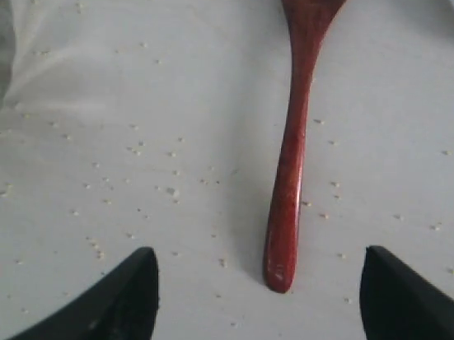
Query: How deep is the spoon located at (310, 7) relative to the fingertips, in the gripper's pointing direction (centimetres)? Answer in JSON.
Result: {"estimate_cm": 8.6}
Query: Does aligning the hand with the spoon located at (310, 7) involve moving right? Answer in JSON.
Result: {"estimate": true}
